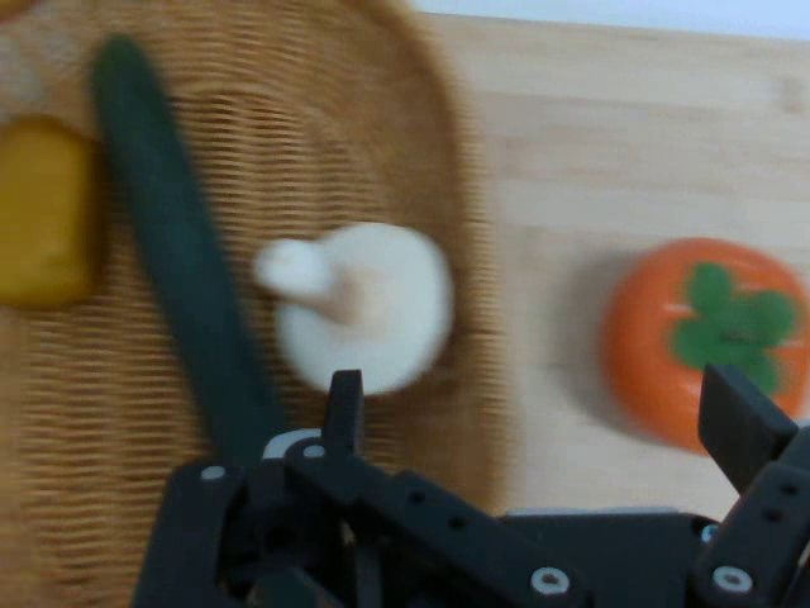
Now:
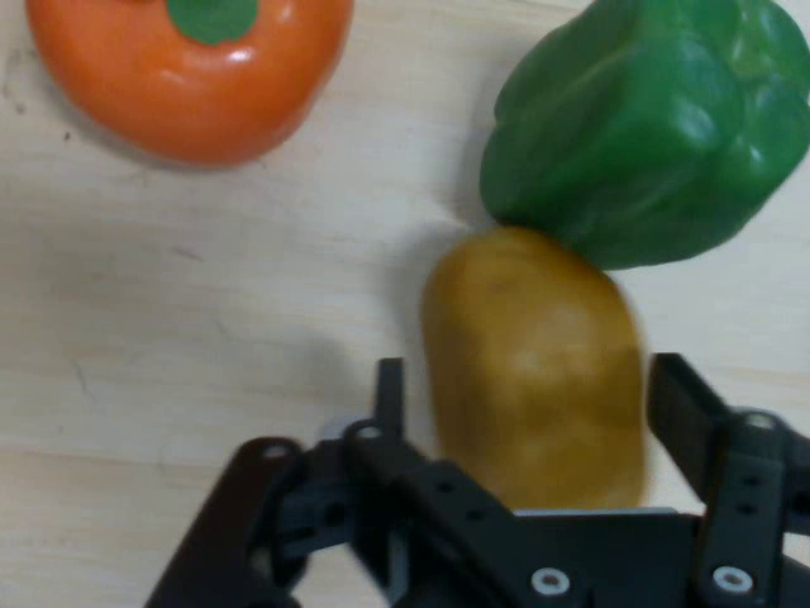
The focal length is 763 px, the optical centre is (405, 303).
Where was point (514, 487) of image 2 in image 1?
out of view
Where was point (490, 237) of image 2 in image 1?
out of view
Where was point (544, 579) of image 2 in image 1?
on the gripper
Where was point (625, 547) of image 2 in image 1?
on the gripper
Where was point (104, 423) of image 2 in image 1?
out of view
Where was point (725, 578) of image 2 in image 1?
on the gripper
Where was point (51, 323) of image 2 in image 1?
hidden
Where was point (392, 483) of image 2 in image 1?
on the gripper
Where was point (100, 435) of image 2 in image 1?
out of view
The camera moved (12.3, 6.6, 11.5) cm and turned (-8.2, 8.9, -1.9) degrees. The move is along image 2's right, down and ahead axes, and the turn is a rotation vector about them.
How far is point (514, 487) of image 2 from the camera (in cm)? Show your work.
Same point in image 1: out of view, so can't triangulate
Estimated depth ≈ 19.0 cm
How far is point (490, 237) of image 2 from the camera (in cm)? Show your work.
Same point in image 1: out of view, so can't triangulate
Estimated depth ≈ 20.1 cm
